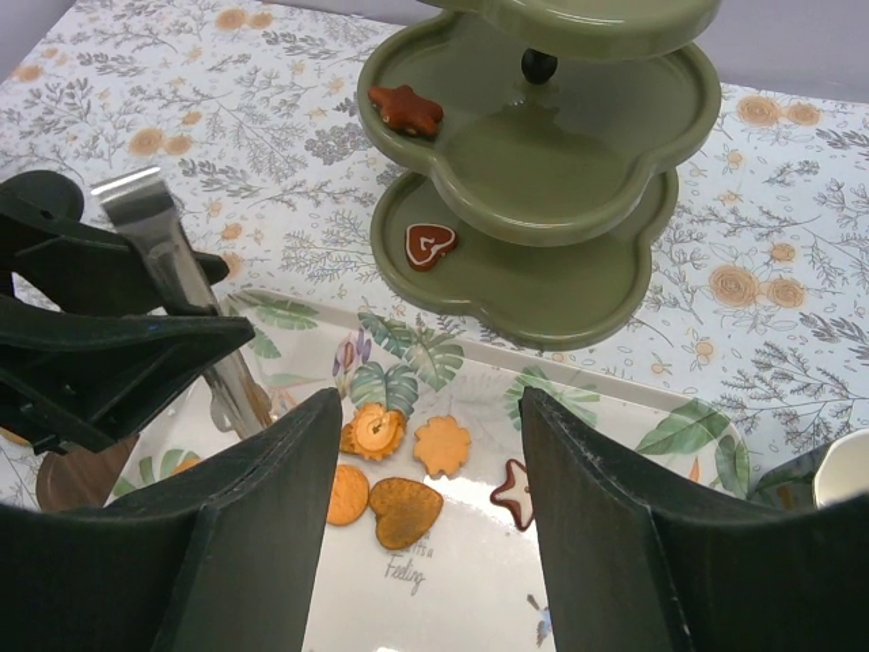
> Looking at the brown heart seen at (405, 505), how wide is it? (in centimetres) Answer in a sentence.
Side to side, the width of the brown heart seen at (405, 505) is about 4.6cm.
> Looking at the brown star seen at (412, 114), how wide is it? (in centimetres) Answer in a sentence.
Side to side, the width of the brown star seen at (412, 114) is about 5.0cm.
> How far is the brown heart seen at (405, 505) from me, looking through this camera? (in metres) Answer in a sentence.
The z-distance from the camera to the brown heart seen at (405, 505) is 0.381m.
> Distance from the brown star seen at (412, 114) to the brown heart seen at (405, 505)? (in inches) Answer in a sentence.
Taking depth into account, the brown heart seen at (405, 505) and the brown star seen at (412, 114) are 10.5in apart.
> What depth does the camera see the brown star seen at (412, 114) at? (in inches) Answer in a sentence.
From where the picture was taken, the brown star seen at (412, 114) is about 13.4in away.
